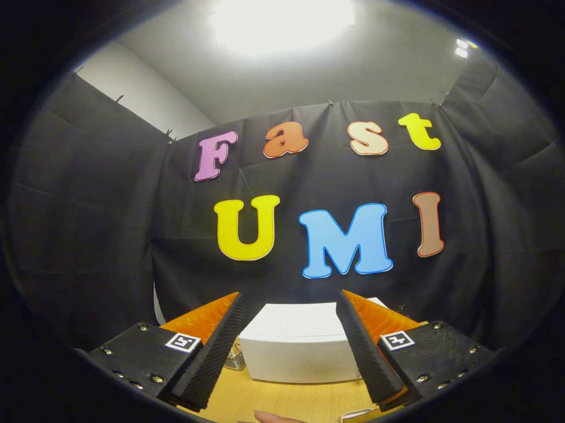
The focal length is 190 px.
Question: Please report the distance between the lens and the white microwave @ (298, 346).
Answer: 0.327 m

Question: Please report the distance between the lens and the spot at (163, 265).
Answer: 0.830 m

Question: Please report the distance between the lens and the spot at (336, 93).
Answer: 1.809 m

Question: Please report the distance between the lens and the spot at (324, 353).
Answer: 0.313 m

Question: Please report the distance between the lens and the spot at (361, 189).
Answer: 0.712 m

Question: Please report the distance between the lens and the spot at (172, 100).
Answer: 1.544 m

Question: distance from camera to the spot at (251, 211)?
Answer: 0.803 m

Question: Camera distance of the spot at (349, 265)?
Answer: 0.638 m

